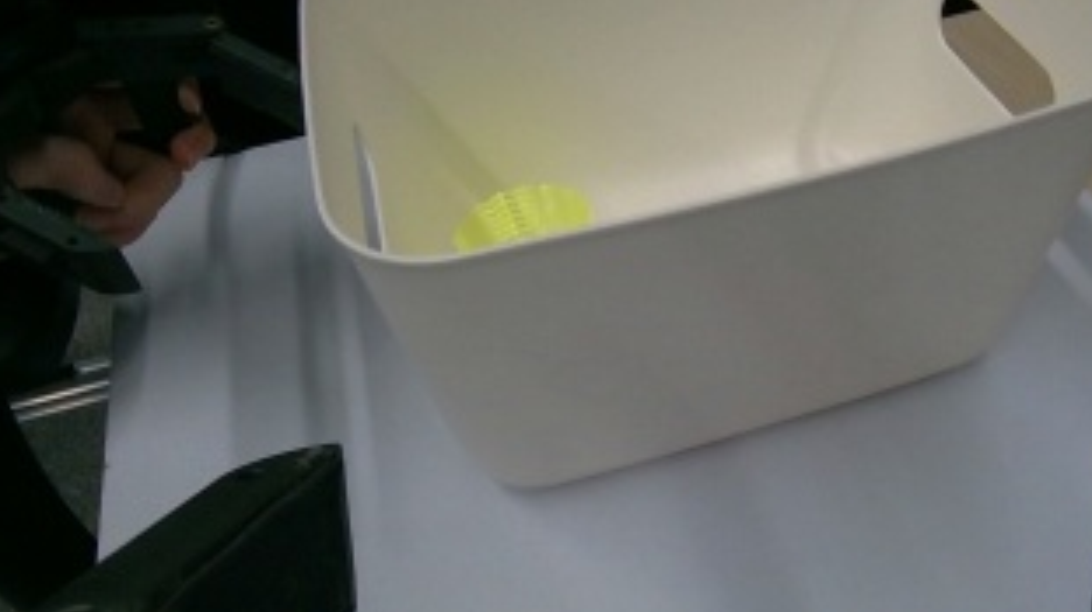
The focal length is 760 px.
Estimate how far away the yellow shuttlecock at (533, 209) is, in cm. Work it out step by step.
Real span ≈ 5.7 cm
Endpoints: (460, 225), (587, 199)
Span in pixels = sqrt((587 - 460)^2 + (225 - 199)^2) = 130 px
Depth = focal length * real span / span in pixels = 760 * 5.7 / 130 = 33.3 cm
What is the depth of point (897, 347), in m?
0.300
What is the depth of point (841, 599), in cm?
28.9
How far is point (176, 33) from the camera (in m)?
0.286
